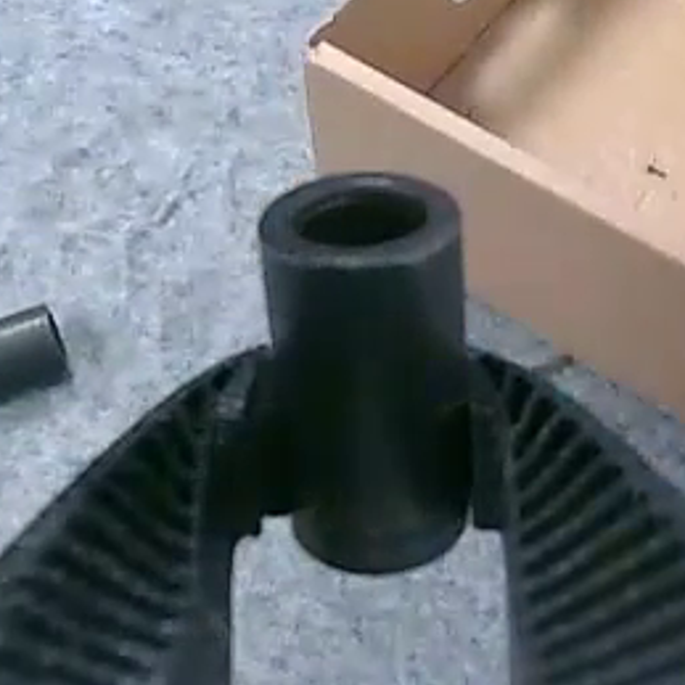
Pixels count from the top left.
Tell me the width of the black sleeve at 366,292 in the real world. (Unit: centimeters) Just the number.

2.0

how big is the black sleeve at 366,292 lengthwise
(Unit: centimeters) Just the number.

4.4

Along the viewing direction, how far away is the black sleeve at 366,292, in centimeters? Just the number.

11.7

